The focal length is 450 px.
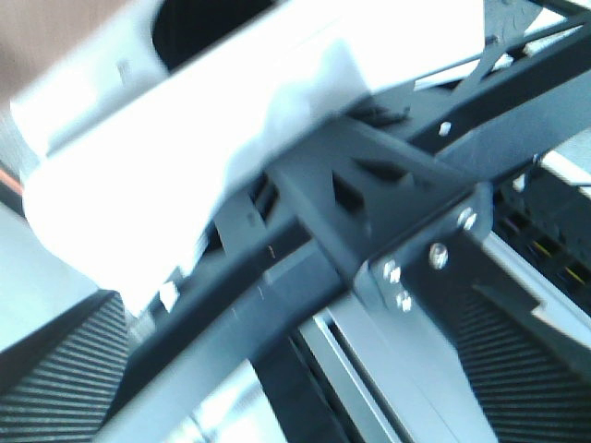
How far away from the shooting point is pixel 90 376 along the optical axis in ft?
0.33

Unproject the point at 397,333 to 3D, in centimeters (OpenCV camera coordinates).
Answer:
(7.7, 9.9, 34.1)

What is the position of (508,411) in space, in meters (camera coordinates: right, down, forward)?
(0.046, 0.045, 0.099)

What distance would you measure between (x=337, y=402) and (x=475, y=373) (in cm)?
25.2

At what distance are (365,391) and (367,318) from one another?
0.170ft

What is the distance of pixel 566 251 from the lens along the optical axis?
338 mm

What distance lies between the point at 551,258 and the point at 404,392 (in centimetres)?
14.8

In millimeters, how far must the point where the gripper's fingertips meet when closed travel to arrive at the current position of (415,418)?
232

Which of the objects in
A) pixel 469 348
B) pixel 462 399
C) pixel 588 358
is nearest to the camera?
pixel 588 358

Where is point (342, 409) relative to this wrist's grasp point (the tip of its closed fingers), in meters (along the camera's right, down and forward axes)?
(0.036, 0.122, 0.218)

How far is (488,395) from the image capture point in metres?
0.11

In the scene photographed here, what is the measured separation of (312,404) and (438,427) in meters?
0.09

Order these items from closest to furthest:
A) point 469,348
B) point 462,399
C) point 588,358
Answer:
point 588,358
point 469,348
point 462,399

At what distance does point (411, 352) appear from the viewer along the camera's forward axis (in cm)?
33.1

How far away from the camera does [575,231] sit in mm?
336

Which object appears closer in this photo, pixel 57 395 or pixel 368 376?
pixel 57 395

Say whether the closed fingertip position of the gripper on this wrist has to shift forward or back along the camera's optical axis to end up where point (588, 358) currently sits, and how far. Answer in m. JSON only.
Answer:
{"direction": "back", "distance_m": 0.037}

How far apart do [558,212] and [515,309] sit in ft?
0.93

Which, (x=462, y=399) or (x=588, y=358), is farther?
(x=462, y=399)

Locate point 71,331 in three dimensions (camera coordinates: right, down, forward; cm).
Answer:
(-4.5, 2.6, 9.3)

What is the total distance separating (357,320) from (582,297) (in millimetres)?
160

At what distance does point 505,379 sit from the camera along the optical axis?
100 millimetres

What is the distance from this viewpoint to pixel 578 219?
1.109 feet

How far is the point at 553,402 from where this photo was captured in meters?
0.08

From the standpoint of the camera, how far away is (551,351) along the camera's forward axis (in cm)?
8.6

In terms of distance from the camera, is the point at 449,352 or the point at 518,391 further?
the point at 449,352

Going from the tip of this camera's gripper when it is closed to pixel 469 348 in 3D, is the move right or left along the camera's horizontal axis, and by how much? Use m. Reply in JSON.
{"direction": "right", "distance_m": 0.044}
